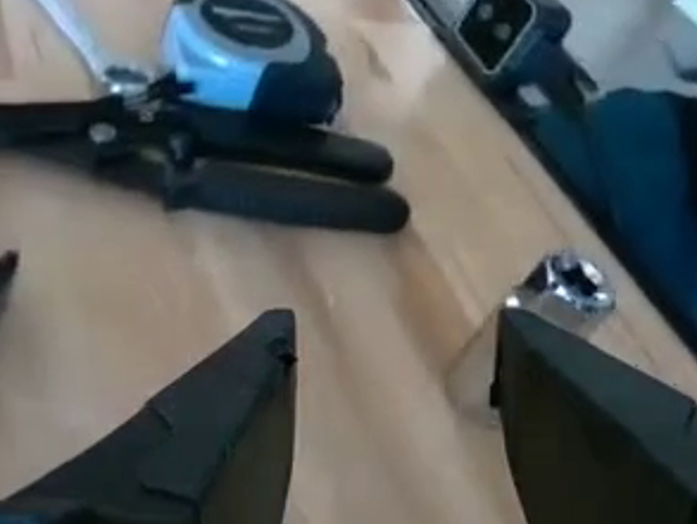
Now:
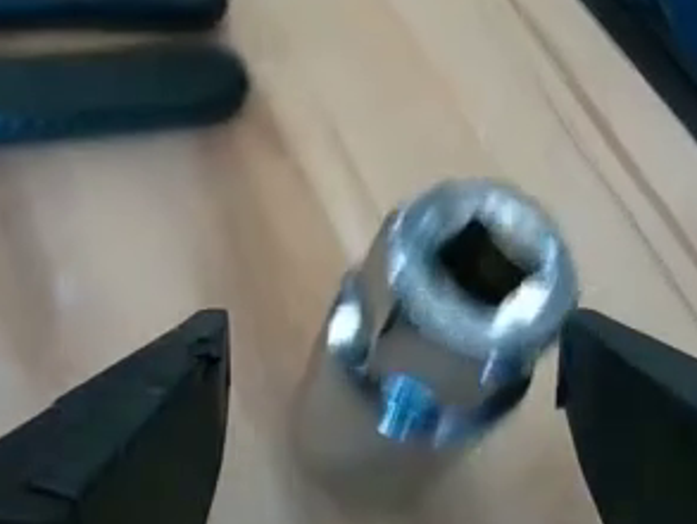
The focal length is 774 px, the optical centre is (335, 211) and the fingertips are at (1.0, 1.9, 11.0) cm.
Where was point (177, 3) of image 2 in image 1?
[368, 165]
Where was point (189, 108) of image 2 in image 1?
[382, 221]
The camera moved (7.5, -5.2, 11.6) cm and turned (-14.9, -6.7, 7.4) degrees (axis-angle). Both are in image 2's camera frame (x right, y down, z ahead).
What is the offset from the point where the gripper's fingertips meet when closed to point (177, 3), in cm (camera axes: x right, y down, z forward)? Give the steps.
Same point in image 1: (368, 165)
Lens distortion: small
With the camera's turn undone = (368, 165) rotated by (14.9, 6.7, -7.4) degrees = (444, -57)
Shift in x = 444 - 177 = 267 px
Pixels from centre = 444 - 335 = 109 px
Depth = (focal length * move right - pixels from centre * move ahead) / shift = (774 * 7.5 - 109 * 11.6) / 267 = (5805 - 1264.4) / 267 = 4540.6 / 267 = 17.0 cm
Right of the camera = (x - centre x) * depth / focal length = (177 - 335) * 17.0 / 774 = -3.5 cm
Down from the camera = (y - centre y) * depth / focal length = (3 - 211) * 17.0 / 774 = -4.6 cm
Offset = (right, down, depth) - fingertips = (-3.5, -4.6, 17.0) - (1.0, 1.9, 11.0) = (-4.5, -6.5, 6.0) cm
Would closing now pinch that exact spot? no
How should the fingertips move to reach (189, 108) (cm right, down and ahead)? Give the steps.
Same point in image 1: (382, 221)
Lens distortion: small
With the camera's turn undone = (382, 221) rotated by (14.9, 6.7, -7.4) degrees = (465, 2)
Shift in x = 465 - 189 = 276 px
Pixels from centre = 465 - 335 = 130 px
Depth = (focal length * move right - pixels from centre * move ahead) / shift = (774 * 7.5 - 130 * 11.6) / 276 = (5805 - 1508) / 276 = 4297 / 276 = 15.6 cm
Right of the camera = (x - centre x) * depth / focal length = (189 - 335) * 15.6 / 774 = -2.9 cm
Down from the camera = (y - centre y) * depth / focal length = (108 - 211) * 15.6 / 774 = -2.1 cm
Offset = (right, down, depth) - fingertips = (-2.9, -2.1, 15.6) - (1.0, 1.9, 11.0) = (-3.9, -4.0, 4.6) cm
Would closing now pinch that exact spot? no
